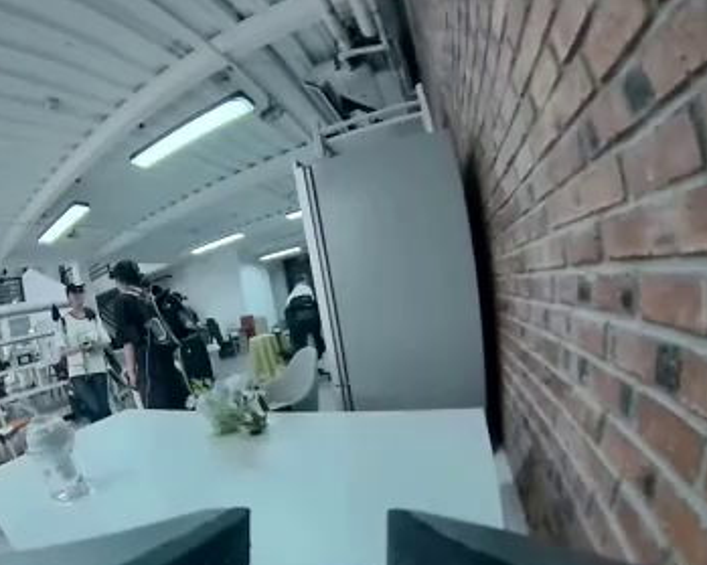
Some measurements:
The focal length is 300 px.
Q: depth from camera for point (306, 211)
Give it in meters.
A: 1.131 meters
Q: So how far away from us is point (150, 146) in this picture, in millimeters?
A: 2194 millimeters
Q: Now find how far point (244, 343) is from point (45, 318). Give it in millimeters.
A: 3290 millimeters
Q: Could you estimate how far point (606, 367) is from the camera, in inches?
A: 12.7 inches
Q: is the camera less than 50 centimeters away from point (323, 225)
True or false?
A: false
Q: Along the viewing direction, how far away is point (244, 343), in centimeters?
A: 410.6 centimeters
